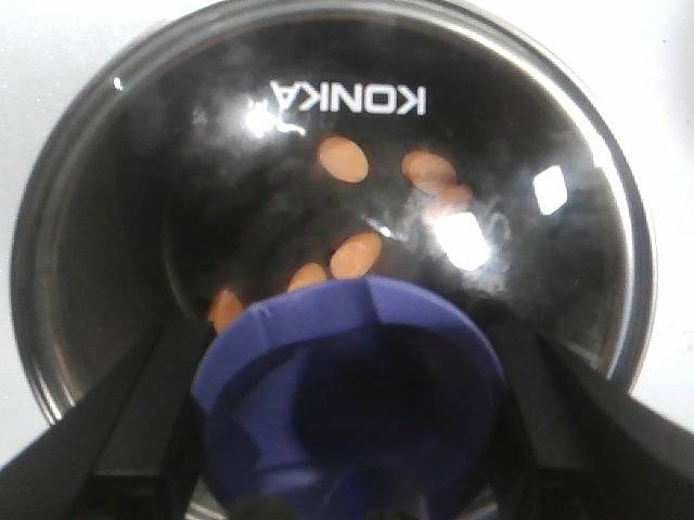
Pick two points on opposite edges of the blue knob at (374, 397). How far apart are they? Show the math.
Physical size ≈ 5.2 cm
Edge pixels: (194, 397), (503, 397)
Size in the image = 503 − 194 = 309 px
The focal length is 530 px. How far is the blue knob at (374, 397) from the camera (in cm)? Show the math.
Depth = focal length × physical size / size in the image = 530 × 5.2 / 309 = 8.9 cm
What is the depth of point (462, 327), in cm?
8.9
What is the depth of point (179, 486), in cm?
8.1
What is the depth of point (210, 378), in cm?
8.7
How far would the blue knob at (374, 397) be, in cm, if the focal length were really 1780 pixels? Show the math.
Depth = focal length × physical size / size in the image = 1780 × 5.2 / 309 = 30.0 cm
